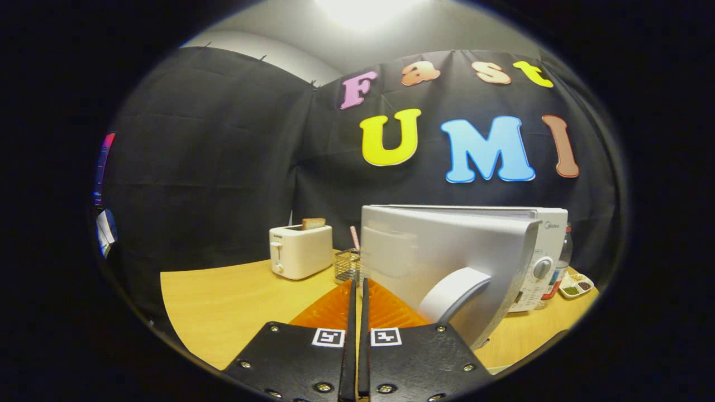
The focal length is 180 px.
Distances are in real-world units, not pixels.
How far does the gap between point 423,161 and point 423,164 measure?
0.013m

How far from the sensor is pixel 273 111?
0.856 meters

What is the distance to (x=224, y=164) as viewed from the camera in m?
0.676

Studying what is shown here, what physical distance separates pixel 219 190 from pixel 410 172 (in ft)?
2.849

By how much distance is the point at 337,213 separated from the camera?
0.896 m

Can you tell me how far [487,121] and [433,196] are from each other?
426mm

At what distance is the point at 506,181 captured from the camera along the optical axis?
49.5 cm

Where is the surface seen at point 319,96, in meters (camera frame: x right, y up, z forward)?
(-0.302, 0.903, 1.030)

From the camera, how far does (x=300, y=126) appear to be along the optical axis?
1030 mm

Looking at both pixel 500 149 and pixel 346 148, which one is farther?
pixel 346 148

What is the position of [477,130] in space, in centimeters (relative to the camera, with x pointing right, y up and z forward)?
(44.1, 34.1, 54.0)

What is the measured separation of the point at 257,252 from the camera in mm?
830

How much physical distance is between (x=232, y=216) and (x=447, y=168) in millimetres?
982

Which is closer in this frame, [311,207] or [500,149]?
[500,149]

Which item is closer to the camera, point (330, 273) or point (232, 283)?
point (232, 283)

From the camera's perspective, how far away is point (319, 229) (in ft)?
1.813

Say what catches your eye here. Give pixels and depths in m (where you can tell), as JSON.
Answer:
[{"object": "small wire basket", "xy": [347, 264]}, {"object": "white microwave", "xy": [550, 226]}, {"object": "wooden table", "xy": [223, 301], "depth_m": 0.271}, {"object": "curved pale handle", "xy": [452, 293]}, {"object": "small sectioned dish", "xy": [576, 286]}, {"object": "round dial", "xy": [542, 268]}]

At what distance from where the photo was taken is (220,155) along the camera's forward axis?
0.649 m
